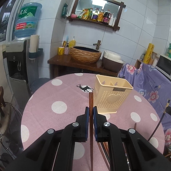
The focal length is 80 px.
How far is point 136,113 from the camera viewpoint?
1.195 feet

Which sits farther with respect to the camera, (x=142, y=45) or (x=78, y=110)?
(x=142, y=45)

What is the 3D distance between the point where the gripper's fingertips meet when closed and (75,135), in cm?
6.8

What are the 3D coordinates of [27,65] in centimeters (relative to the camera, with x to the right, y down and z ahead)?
(-58.3, -20.4, 64.8)

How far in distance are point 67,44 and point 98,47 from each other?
0.444m

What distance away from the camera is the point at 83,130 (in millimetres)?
69

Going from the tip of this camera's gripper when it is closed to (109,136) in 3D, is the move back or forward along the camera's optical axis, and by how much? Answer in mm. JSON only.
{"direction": "back", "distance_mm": 71}

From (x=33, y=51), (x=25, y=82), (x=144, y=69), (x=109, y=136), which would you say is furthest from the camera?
(x=144, y=69)

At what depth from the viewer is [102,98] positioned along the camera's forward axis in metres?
0.279

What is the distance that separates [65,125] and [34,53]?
683 mm

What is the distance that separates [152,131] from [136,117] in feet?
0.453

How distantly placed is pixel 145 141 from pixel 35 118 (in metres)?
0.331

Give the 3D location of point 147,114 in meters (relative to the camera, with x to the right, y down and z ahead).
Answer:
(0.380, 0.179, 0.365)

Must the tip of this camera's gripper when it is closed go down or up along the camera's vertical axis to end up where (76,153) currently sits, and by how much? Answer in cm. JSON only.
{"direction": "down", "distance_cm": 16.8}

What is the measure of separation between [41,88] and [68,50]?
2.616ft

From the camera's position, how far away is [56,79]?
500 mm

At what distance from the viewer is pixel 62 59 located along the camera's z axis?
2.889 feet

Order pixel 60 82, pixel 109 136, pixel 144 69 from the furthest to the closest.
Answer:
pixel 144 69
pixel 60 82
pixel 109 136

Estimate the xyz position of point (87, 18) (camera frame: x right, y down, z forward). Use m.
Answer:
(0.005, -0.905, 0.817)

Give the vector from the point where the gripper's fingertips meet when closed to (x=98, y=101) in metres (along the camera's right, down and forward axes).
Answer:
(0.040, 0.018, 0.158)

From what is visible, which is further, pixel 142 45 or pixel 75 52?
pixel 142 45

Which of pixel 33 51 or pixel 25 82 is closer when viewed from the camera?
pixel 33 51

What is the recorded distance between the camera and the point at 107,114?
0.339 meters

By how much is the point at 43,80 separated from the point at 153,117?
1.114 m

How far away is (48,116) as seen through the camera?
279mm

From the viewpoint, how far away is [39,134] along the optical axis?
0.204 m

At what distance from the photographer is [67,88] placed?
0.447 metres
